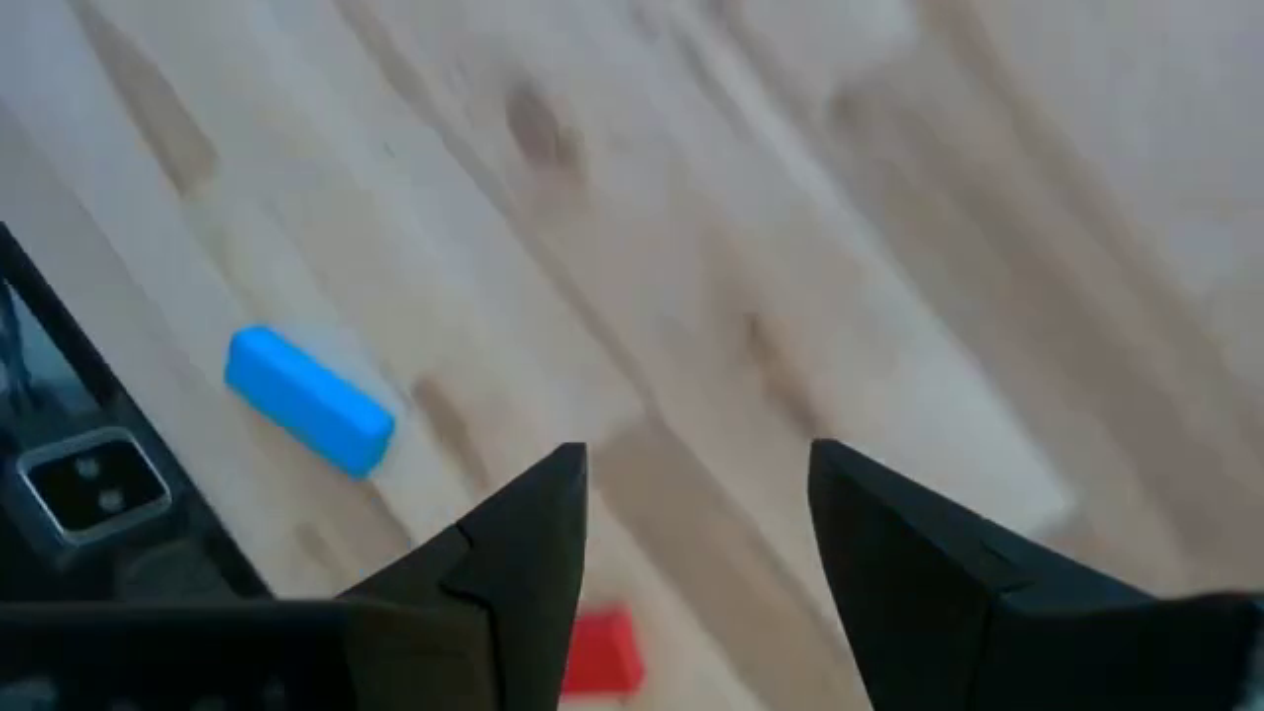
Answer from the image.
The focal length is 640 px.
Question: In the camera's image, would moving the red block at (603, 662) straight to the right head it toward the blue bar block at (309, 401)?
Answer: No.

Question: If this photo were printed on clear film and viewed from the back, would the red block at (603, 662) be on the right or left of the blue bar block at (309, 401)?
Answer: Left.

